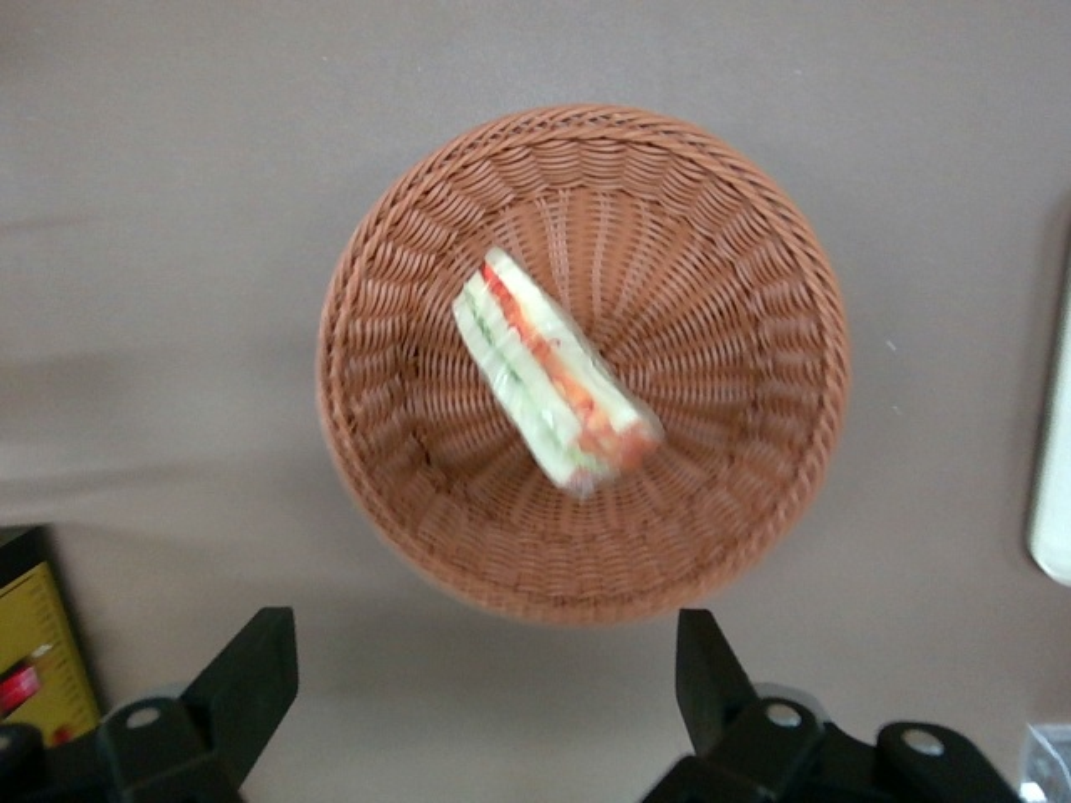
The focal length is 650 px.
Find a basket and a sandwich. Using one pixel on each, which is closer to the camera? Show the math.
Basket: at (402, 485), depth ≈ 39.9 cm
Sandwich: at (553, 373), depth ≈ 30.8 cm
Depths: 30.8 < 39.9
Closer to the camera: sandwich
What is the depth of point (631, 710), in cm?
48.4
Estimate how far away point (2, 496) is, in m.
0.45
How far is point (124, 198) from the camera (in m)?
0.39
